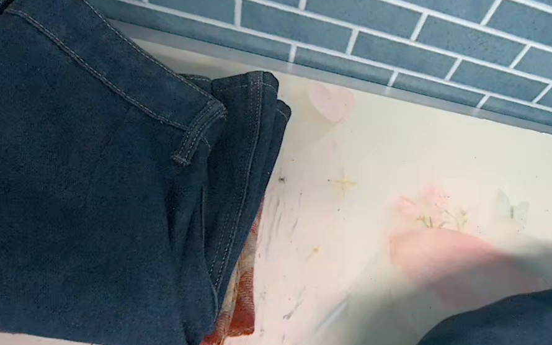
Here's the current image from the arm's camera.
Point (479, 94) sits 19.3 in from the camera.
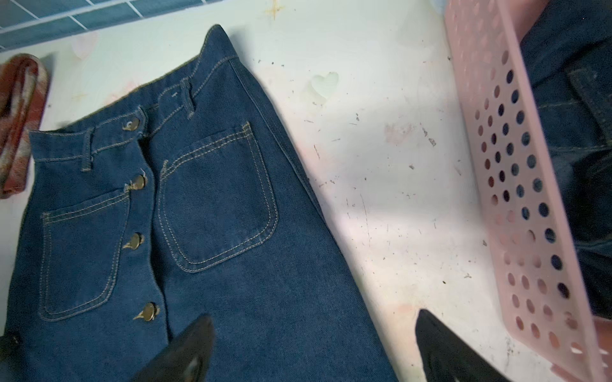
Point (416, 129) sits 9.0 in from the camera.
